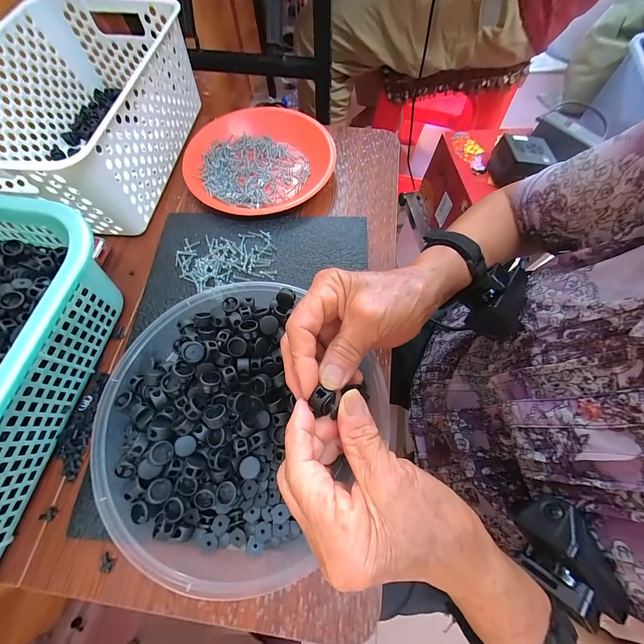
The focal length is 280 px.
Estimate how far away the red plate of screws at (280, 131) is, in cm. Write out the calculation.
Endpoints: (181, 160), (336, 159)
Real size ≈ 20.9 cm
Size in the image = sqrt((336 - 181)^2 + (160 - 159)^2) = 155 px
Depth = focal length * real size / size in the image = 280 * 20.9 / 155 = 37.8 cm
